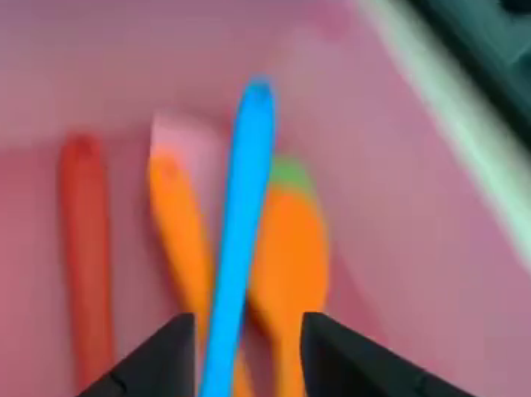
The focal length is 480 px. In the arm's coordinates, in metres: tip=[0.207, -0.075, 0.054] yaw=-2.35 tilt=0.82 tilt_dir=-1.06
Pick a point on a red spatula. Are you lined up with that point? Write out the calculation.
Red spatula: pixel (84, 262)
Going straight down, the gripper lands at: (174, 380)
Gap right in the image ~ -0.035 m
Gap up in the image ~ 0.036 m
Image right, in the arm's axes = (cos(yaw), sin(yaw)) = (cos(-2.35), sin(-2.35)) = (-0.703, -0.711)
Image up, in the arm's axes = (-sin(yaw), cos(yaw)) = (0.711, -0.703)
Move = gap right * image right + gap up * image up = -0.035 * (-0.703, -0.711) + 0.036 * (0.711, -0.703) = (0.050, 0.000) m
New position = tip + move = (0.207, -0.075) + (0.050, 0.000) = (0.257, -0.075) m
Distance to move = sqrt(0.050**2 + 0.000**2) = 0.050 m
Lined up (within 0.02 m)? 0.050 >= 0.02, so no
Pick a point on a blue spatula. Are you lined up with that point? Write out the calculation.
Blue spatula: pixel (240, 202)
Going straight down, the gripper lands at: (174, 380)
Gap right in the image ~ 0.016 m
Gap up in the image ~ 0.058 m
Image right, in the arm's axes = (cos(yaw), sin(yaw)) = (cos(-2.35), sin(-2.35)) = (-0.703, -0.711)
Image up, in the arm's axes = (-sin(yaw), cos(yaw)) = (0.711, -0.703)
Move = gap right * image right + gap up * image up = 0.016 * (-0.703, -0.711) + 0.058 * (0.711, -0.703) = (0.030, -0.052) m
New position = tip + move = (0.207, -0.075) + (0.030, -0.052) = (0.237, -0.127) m
Distance to move = sqrt(0.030**2 + (-0.052)**2) = 0.060 m
Lined up (within 0.02 m)? 0.060 >= 0.02, so no
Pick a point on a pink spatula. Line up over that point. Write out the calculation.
Pink spatula: pixel (191, 136)
Going straight down, the gripper lands at: (174, 380)
Gap right in the image ~ 0.001 m
Gap up in the image ~ 0.093 m
Image right, in the arm's axes = (cos(yaw), sin(yaw)) = (cos(-2.35), sin(-2.35)) = (-0.703, -0.711)
Image up, in the arm's axes = (-sin(yaw), cos(yaw)) = (0.711, -0.703)
Move = gap right * image right + gap up * image up = 0.001 * (-0.703, -0.711) + 0.093 * (0.711, -0.703) = (0.065, -0.066) m
New position = tip + move = (0.207, -0.075) + (0.065, -0.066) = (0.272, -0.141) m
Distance to move = sqrt(0.065**2 + (-0.066)**2) = 0.093 m
Lined up before the move (within 0.02 m)? 0.093 >= 0.02, so no
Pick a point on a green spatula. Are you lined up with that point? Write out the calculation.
Green spatula: pixel (289, 173)
Going straight down, the gripper lands at: (174, 380)
Gap right in the image ~ 0.040 m
Gap up in the image ~ 0.080 m
Image right, in the arm's axes = (cos(yaw), sin(yaw)) = (cos(-2.35), sin(-2.35)) = (-0.703, -0.711)
Image up, in the arm's axes = (-sin(yaw), cos(yaw)) = (0.711, -0.703)
Move = gap right * image right + gap up * image up = 0.040 * (-0.703, -0.711) + 0.080 * (0.711, -0.703) = (0.029, -0.085) m
New position = tip + move = (0.207, -0.075) + (0.029, -0.085) = (0.236, -0.160) m
Distance to move = sqrt(0.029**2 + (-0.085)**2) = 0.090 m
Lined up (within 0.02 m)? 0.090 >= 0.02, so no
